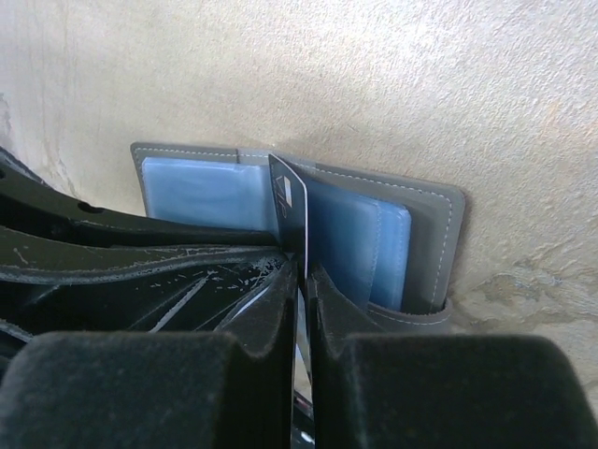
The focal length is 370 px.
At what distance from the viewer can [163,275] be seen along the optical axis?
0.446 feet

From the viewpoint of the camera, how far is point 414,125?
125 millimetres

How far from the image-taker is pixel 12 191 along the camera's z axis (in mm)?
126

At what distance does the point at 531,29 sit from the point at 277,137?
0.098 metres

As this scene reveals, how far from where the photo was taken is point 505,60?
103mm

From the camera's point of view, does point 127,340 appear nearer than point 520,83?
Yes

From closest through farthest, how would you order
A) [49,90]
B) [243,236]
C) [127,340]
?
1. [127,340]
2. [243,236]
3. [49,90]

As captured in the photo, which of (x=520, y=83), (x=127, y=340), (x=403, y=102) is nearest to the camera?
(x=127, y=340)

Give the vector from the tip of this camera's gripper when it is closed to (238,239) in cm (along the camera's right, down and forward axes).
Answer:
(-2.8, -1.1, 1.2)

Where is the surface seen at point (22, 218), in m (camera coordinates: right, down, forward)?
(-0.097, -0.004, 0.125)

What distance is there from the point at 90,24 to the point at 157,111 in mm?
74

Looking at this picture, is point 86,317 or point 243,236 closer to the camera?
point 86,317

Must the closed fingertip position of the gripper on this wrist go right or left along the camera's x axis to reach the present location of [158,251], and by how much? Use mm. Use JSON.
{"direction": "left", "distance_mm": 54}

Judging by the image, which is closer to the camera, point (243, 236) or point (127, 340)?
point (127, 340)

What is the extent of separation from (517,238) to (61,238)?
15.8 centimetres

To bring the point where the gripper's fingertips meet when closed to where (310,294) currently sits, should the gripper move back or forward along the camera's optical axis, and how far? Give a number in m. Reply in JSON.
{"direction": "back", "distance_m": 0.043}

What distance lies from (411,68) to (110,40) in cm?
18.4

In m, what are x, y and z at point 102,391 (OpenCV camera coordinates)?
(-0.018, 0.014, 0.031)

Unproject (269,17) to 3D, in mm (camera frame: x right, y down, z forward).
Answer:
(-14, -84, 144)

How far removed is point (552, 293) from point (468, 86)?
0.071 metres

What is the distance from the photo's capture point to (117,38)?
0.208 m

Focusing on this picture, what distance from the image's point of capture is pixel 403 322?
0.133 m

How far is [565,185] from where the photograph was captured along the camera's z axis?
0.343ft

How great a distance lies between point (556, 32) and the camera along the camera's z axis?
3.74 inches

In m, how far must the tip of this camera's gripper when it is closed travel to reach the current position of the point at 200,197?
0.064

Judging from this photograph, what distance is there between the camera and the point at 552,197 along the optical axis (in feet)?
0.353

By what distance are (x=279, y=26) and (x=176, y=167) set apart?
0.077 metres
